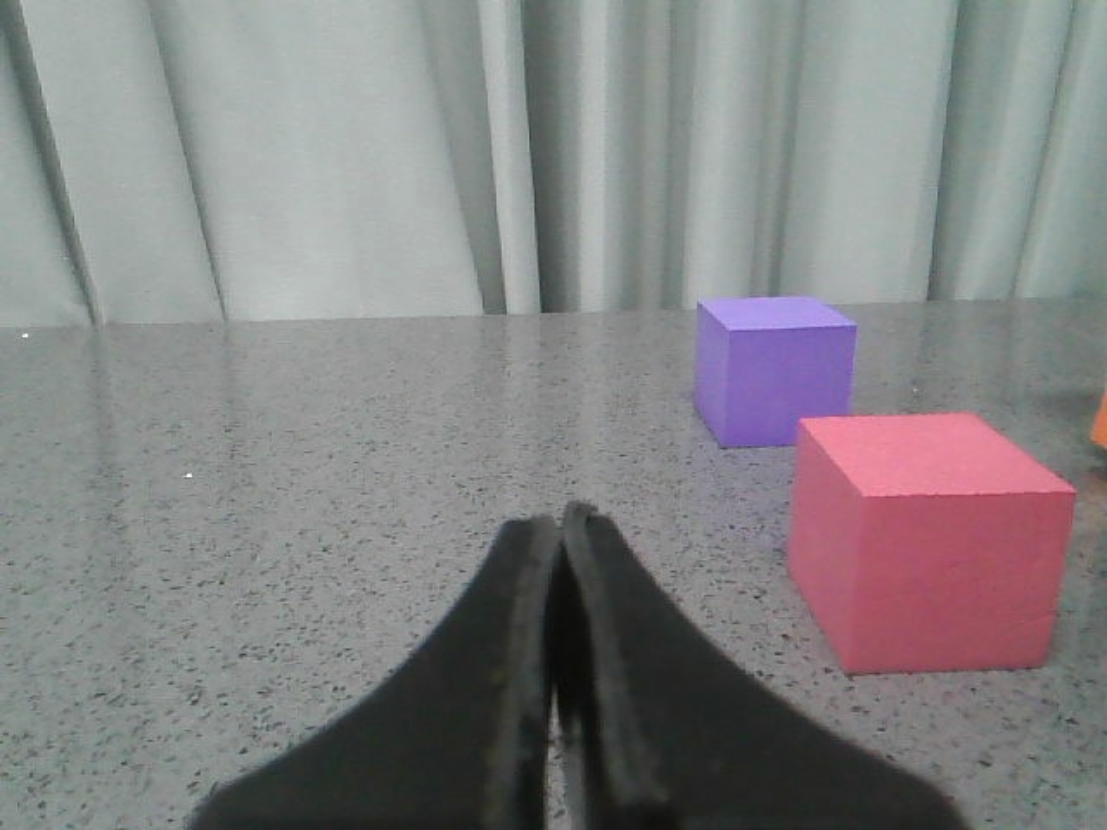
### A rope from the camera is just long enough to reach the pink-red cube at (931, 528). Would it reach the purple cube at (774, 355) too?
No.

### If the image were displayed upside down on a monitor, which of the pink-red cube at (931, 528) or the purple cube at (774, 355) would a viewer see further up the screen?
The pink-red cube.

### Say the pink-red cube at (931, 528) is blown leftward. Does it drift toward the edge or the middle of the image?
The middle.

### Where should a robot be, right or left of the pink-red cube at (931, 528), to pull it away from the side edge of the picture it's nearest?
Left.

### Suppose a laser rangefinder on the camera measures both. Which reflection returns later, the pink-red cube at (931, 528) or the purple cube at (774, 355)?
The purple cube.

